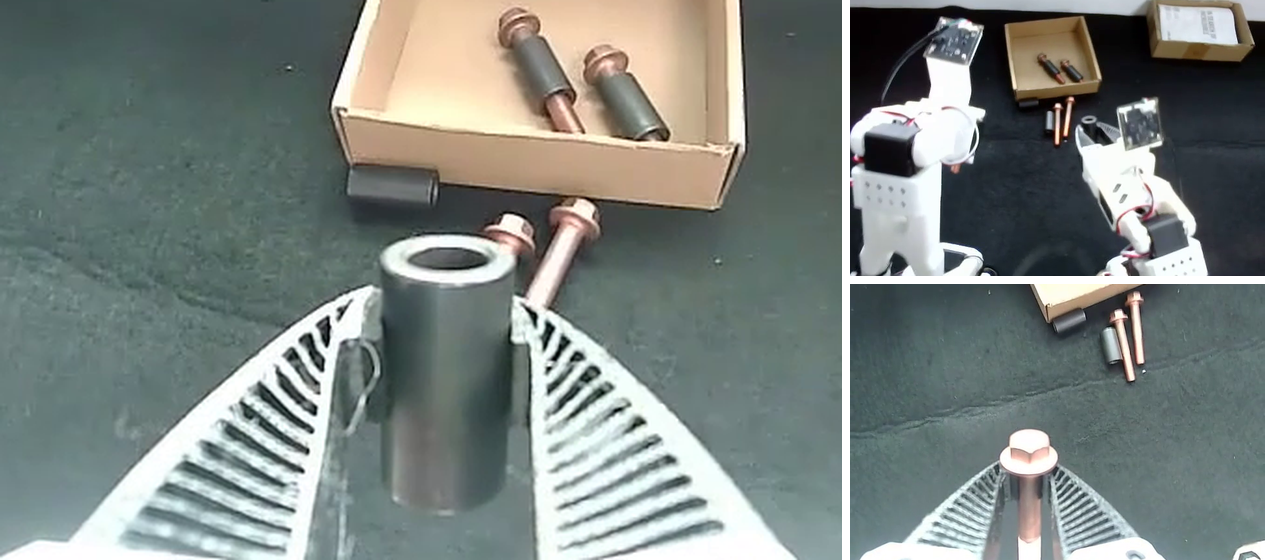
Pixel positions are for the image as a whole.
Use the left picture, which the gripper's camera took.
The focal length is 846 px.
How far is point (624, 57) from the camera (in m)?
0.38
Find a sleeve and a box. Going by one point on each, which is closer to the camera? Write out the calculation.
Sleeve: pixel (446, 399), depth ~ 12.4 cm
Box: pixel (470, 30), depth ~ 42.0 cm
Compare the depths: 12.4 < 42.0
Closer to the camera: sleeve
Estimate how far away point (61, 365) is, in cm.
32.7
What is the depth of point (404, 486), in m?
0.13
